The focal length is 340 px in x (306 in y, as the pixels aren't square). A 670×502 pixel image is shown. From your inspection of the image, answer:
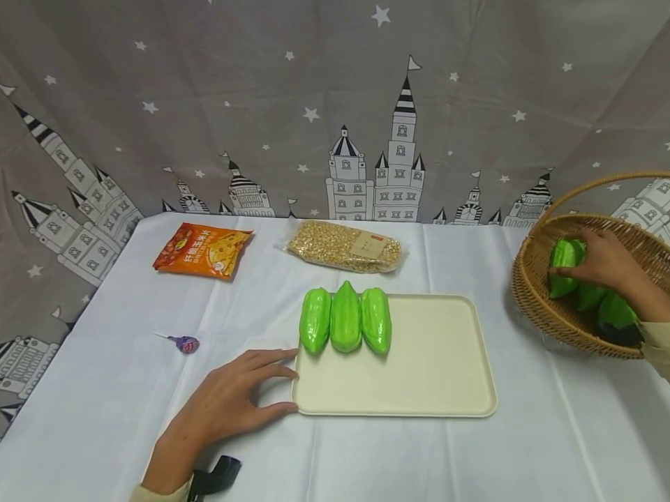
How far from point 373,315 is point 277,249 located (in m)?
0.25

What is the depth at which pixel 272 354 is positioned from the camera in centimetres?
49.9

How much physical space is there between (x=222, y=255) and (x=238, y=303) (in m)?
0.11

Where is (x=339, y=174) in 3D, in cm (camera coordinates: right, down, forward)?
(0.9, -16.1, 63.5)

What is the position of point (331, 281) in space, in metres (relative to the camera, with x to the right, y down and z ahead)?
(-0.006, 0.061, 0.621)

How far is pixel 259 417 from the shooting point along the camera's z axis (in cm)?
45.1

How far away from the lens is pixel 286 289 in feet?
2.01

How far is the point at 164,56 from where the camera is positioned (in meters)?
0.48

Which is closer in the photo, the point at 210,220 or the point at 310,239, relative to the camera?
the point at 310,239

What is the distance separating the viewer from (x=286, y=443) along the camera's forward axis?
0.46 metres

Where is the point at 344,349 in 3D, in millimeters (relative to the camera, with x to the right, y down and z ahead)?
(15, 167, 511)

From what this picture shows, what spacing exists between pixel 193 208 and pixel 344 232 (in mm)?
334

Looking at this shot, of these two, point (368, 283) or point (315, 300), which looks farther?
point (368, 283)

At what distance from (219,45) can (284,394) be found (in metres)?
0.55

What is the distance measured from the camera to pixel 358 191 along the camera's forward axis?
66.2 cm

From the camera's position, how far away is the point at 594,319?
0.54m

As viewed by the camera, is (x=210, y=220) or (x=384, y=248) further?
(x=210, y=220)

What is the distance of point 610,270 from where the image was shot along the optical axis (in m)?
0.45

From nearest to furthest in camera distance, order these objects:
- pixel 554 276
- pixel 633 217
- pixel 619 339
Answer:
1. pixel 619 339
2. pixel 554 276
3. pixel 633 217

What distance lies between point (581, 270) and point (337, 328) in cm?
38.6

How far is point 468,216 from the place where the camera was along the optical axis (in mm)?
693

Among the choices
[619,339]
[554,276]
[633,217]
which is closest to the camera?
[619,339]

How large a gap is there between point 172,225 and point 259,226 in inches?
7.21
